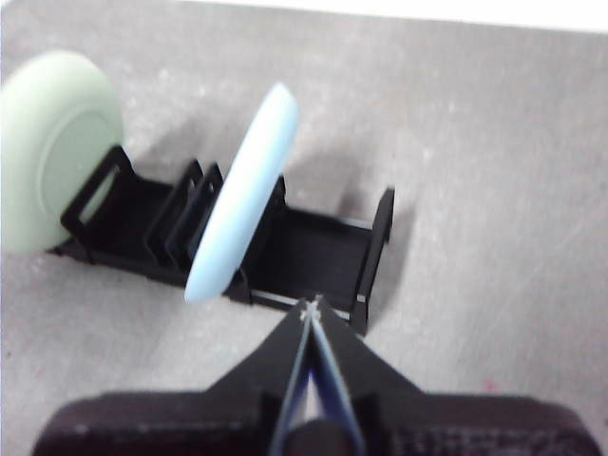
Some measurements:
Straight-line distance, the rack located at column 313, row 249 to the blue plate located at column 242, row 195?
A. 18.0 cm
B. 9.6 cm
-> A
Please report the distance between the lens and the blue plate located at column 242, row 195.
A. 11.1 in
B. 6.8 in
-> A
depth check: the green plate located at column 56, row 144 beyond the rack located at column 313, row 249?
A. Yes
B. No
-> B
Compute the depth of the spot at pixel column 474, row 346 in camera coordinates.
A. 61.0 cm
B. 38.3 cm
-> B
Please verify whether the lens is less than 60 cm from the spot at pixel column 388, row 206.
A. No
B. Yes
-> B
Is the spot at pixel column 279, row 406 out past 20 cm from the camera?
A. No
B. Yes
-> A
